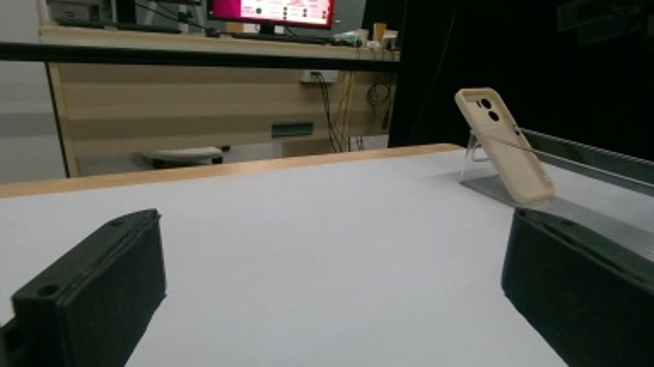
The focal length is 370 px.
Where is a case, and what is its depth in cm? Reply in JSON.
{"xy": [504, 145], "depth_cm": 47.2}
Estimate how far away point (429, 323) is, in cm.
24.3
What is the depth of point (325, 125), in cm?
175.8
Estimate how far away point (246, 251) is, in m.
0.306
